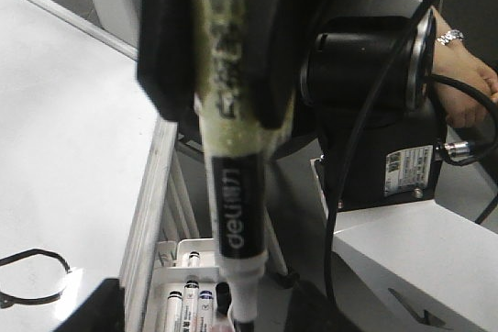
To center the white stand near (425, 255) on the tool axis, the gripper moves 19.1 centimetres right and 12.3 centimetres down.
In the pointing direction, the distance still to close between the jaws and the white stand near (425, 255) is 24.3 centimetres.
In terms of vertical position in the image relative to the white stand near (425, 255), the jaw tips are further down.
